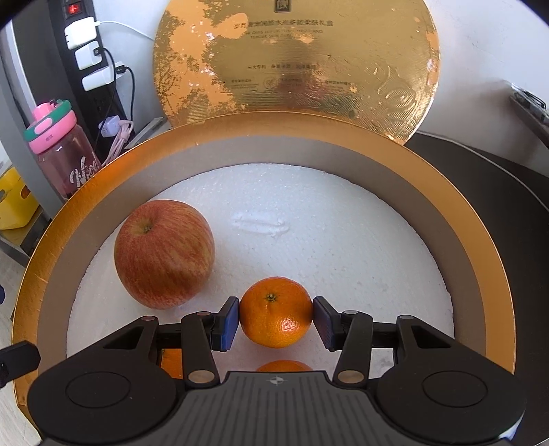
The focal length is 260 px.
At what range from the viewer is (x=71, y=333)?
0.17 meters

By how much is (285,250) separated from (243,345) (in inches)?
3.38

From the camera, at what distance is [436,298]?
0.570 feet

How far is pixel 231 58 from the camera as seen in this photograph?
244 millimetres

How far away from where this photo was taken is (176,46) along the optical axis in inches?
9.55

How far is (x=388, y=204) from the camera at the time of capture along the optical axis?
23.5cm

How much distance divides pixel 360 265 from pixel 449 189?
0.10m

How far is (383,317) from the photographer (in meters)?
0.17

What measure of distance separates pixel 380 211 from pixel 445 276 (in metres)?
0.09

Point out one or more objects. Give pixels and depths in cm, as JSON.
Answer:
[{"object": "round gold foil lid", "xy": [294, 65], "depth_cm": 23.6}, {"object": "round box", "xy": [470, 240], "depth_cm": 14.6}, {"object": "apple", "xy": [163, 254], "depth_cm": 14.6}]

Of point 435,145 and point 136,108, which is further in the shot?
point 136,108

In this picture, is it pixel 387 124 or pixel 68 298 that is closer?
pixel 68 298

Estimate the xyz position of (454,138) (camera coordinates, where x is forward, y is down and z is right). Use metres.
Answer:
(0.347, -0.178, 0.314)

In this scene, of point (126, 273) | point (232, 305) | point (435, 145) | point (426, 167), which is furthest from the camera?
point (435, 145)

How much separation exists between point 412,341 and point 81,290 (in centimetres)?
27.9

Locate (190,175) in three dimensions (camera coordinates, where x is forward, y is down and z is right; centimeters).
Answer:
(28.3, -7.4, -10.3)

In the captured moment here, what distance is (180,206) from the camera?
0.17 metres

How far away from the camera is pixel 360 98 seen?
0.24 metres
